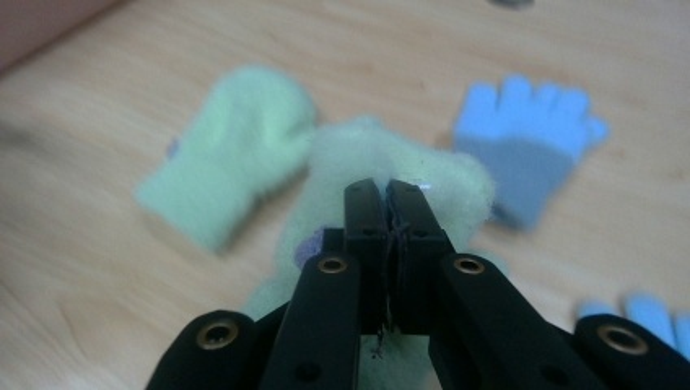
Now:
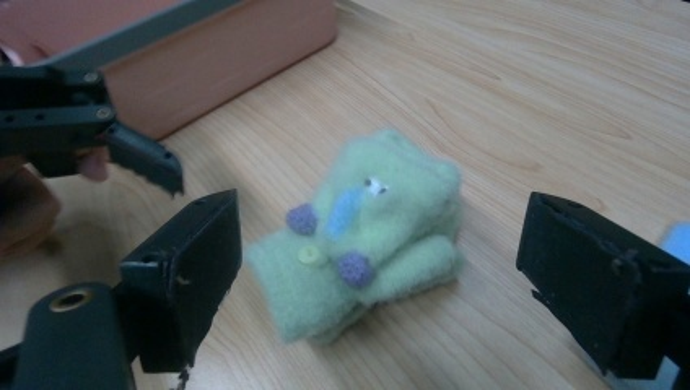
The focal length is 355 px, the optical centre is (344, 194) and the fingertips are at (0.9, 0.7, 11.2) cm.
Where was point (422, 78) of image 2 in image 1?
[253, 13]
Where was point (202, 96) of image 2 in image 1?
out of view
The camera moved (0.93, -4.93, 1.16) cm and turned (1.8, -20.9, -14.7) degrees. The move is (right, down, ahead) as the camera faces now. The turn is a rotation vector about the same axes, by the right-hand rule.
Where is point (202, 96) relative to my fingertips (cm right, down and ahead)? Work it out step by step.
In image 1: out of view, so can't triangulate
Estimated depth ~ 28.6 cm
Right of the camera = (x - centre x) * depth / focal length = (202 - 344) * 28.6 / 355 = -11.4 cm
Down from the camera = (y - centre y) * depth / focal length = (96 - 194) * 28.6 / 355 = -7.9 cm
Offset = (right, down, depth) - fingertips = (-11.4, -7.9, 28.6) - (0.9, 0.7, 11.2) = (-12.3, -8.6, 17.4) cm
Is that point where the fingertips would close? no
